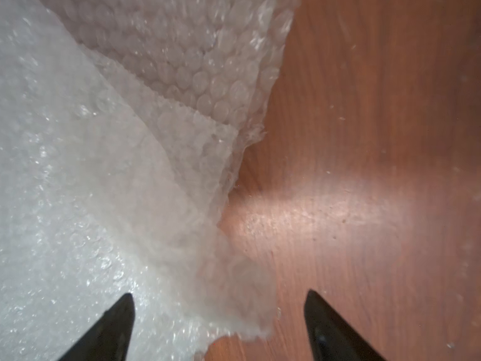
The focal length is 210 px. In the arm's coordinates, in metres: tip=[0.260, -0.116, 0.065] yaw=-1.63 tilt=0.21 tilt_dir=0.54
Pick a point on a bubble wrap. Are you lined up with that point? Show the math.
Bubble wrap: at (24, 232)
Spot straight below the gripper: (231, 229)
Gap right in the picture ~ -0.146 m
Gap up in the picture ~ -0.004 m
Picture right, in the arm's axes = (cos(yaw), sin(yaw)) = (cos(-1.63), sin(-1.63)) = (-0.059, -0.998)
Picture up, in the arm's axes = (-sin(yaw), cos(yaw)) = (0.998, -0.059)
Move = gap right * picture right + gap up * picture up = -0.146 * (-0.059, -0.998) + (-0.004) * (0.998, -0.059) = (0.005, 0.146) m
Goal = tip + move = (0.260, -0.116) + (0.005, 0.146) = (0.265, 0.030) m
Distance to move = sqrt(0.005**2 + 0.146**2) = 0.146 m
Lined up (within 0.02 m)? 0.146 >= 0.02, so no
